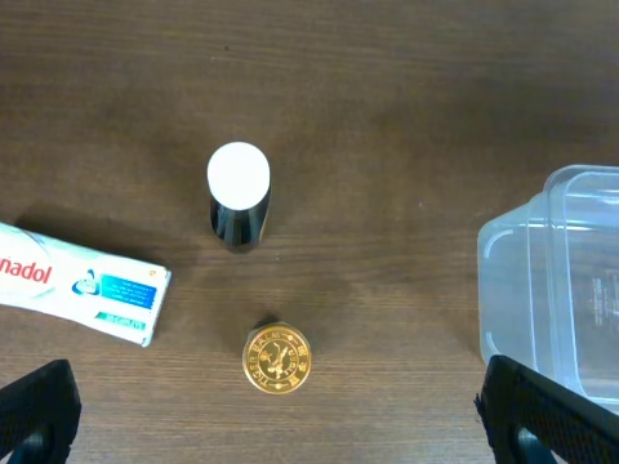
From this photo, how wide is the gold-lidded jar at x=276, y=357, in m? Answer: Close to 0.040 m.
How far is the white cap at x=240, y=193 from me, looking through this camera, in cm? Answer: 20.3 cm.
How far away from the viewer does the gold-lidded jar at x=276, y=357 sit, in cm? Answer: It's 24.3 cm away.
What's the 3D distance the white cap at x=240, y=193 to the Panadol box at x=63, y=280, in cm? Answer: Roughly 13.8 cm.
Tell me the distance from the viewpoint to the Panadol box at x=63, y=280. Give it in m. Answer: I'd estimate 0.260 m.
